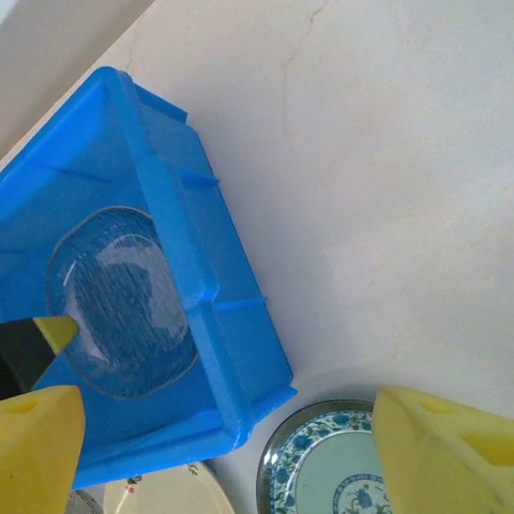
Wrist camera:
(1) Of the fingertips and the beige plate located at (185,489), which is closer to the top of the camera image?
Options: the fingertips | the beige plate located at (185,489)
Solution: the fingertips
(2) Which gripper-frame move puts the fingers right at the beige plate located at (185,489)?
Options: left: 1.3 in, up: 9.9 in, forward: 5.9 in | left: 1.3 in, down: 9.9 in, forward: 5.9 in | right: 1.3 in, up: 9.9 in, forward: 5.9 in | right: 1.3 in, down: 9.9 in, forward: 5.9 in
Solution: left: 1.3 in, down: 9.9 in, forward: 5.9 in
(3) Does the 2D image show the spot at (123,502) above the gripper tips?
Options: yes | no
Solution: no
